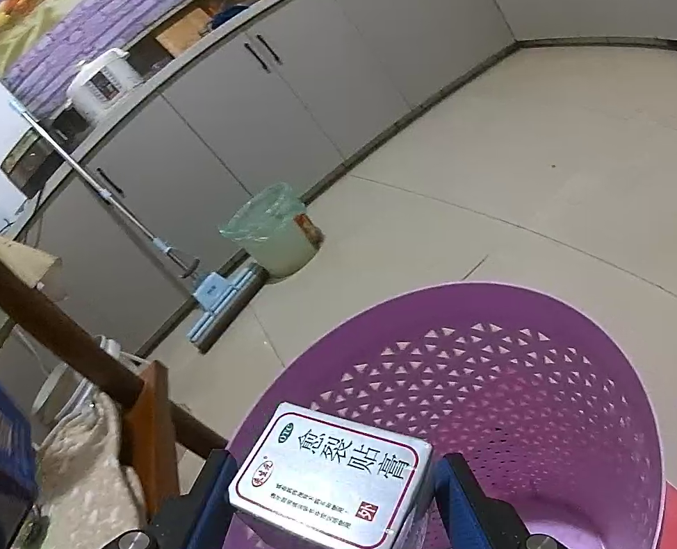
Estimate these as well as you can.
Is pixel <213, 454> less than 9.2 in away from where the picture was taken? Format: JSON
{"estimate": true}
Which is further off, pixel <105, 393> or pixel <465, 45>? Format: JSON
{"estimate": "pixel <465, 45>"}
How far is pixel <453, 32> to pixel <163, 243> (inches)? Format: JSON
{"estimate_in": 58.4}
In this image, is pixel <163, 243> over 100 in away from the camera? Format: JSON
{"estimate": false}
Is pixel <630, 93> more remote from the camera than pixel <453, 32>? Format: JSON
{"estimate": false}
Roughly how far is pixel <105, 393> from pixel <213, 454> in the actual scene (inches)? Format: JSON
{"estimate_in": 10.3}
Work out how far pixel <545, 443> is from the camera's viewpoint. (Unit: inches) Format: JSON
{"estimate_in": 9.8}
